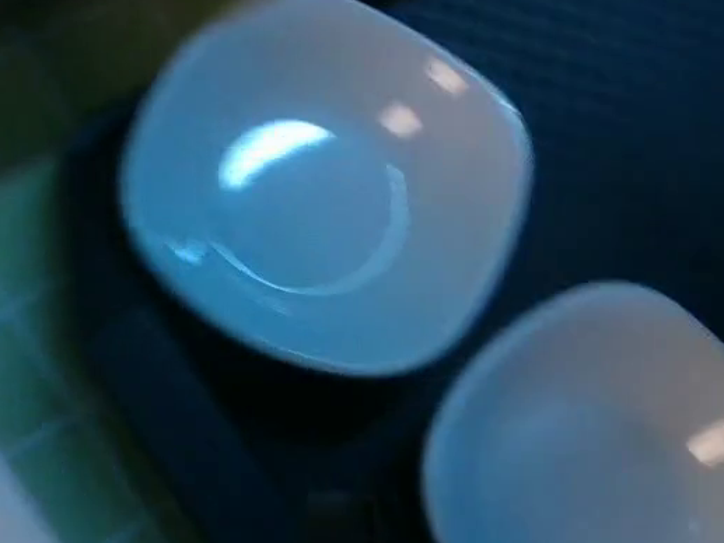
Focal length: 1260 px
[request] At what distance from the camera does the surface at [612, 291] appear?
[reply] About 41.2 centimetres from the camera.
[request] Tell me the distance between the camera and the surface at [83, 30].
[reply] Roughly 41.9 centimetres from the viewpoint.
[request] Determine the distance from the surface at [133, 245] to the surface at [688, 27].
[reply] Looks like 25.1 centimetres.
